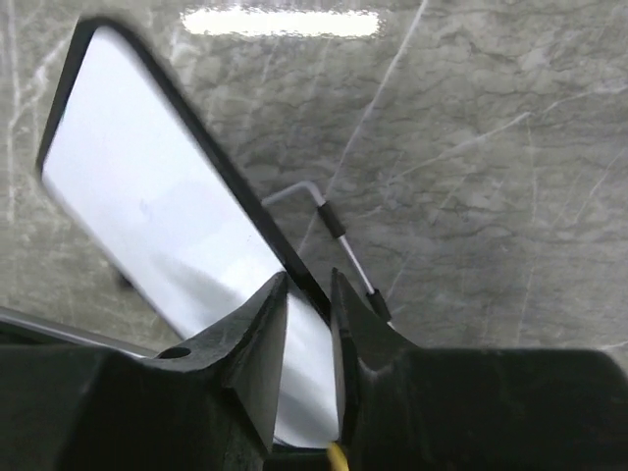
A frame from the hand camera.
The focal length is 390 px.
Q1. Depth to the black sleeve at (339,231), please.
A1. 29 centimeters

Q2. Depth to the surface at (544,326), please.
A2. 27 centimeters

Q3. Depth to the surface at (422,233), please.
A3. 27 centimeters

Q4. Depth to the surface at (270,50), please.
A4. 25 centimeters

Q5. Depth to the surface at (564,333), please.
A5. 27 centimeters

Q6. Depth to the surface at (188,96), please.
A6. 28 centimeters

